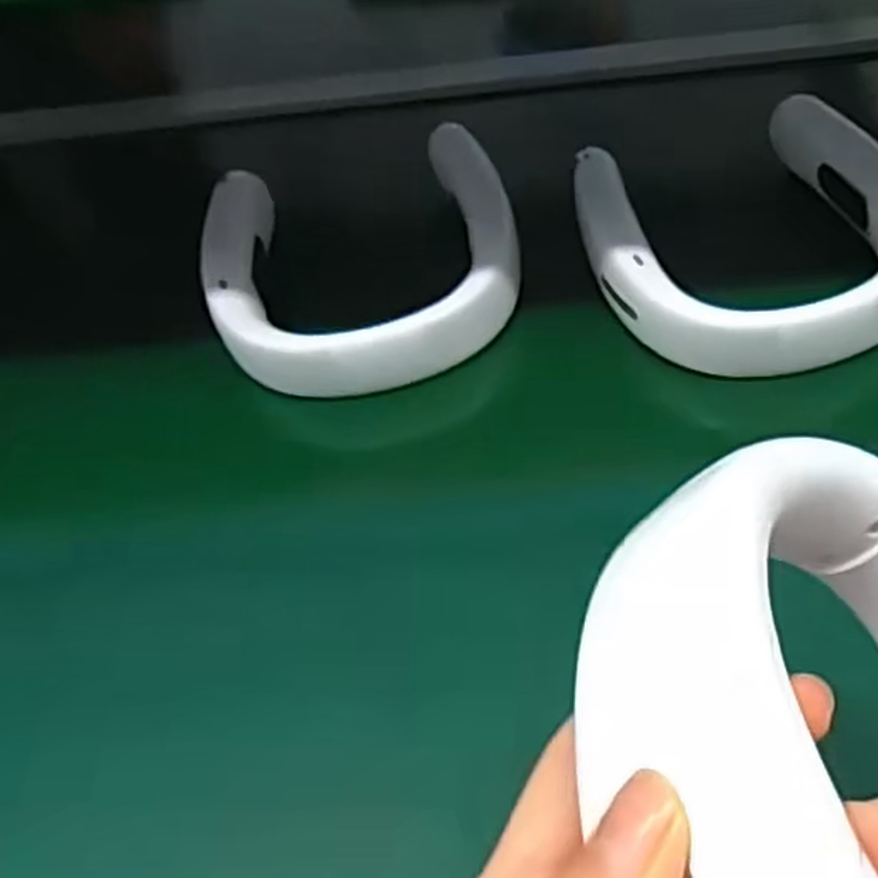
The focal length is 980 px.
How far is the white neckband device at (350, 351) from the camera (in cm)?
59.7
